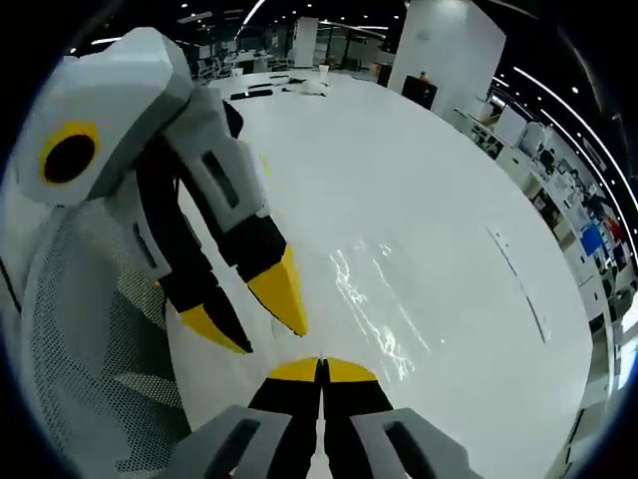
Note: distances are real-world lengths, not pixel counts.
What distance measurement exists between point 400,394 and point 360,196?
0.291m

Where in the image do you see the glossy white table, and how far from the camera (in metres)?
(418, 190), 0.371 metres

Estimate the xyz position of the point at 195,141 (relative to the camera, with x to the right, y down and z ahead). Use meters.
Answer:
(-0.052, -0.048, 0.068)

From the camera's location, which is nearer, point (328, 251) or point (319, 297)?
point (319, 297)

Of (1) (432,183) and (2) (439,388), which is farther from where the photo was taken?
(1) (432,183)

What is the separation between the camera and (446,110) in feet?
5.717

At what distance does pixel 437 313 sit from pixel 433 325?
0.061ft

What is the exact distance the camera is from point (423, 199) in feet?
1.175

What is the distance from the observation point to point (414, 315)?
231 millimetres

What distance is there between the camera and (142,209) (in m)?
0.076

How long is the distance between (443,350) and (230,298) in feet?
0.848

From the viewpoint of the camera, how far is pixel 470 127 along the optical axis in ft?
5.764

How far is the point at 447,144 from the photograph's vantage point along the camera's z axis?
0.590m

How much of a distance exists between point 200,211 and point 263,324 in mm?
151

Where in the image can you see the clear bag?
(384, 314)

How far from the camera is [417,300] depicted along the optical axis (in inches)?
9.53

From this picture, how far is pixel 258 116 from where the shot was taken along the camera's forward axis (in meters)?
0.485

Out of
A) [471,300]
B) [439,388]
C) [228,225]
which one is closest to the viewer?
[228,225]

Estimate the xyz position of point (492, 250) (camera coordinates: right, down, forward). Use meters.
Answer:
(0.349, -0.010, 0.319)
